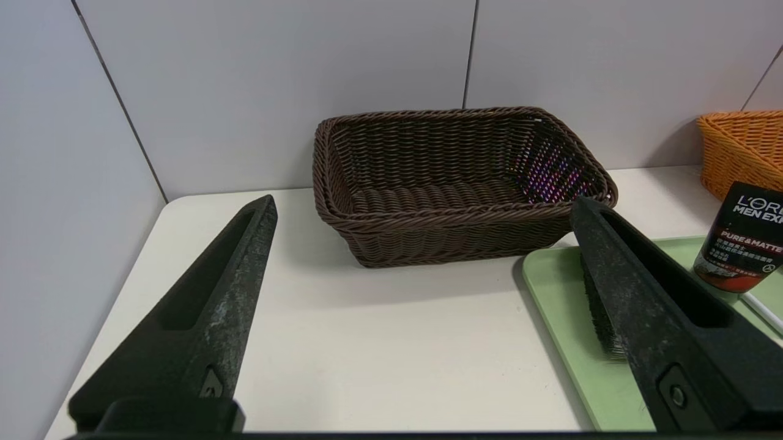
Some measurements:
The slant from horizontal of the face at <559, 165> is 77 deg.
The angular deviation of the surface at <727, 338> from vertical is 81 deg.
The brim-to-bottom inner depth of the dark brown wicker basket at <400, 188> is 9.4 centimeters.
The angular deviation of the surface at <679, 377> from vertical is 4 deg.
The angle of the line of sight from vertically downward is 49 deg.
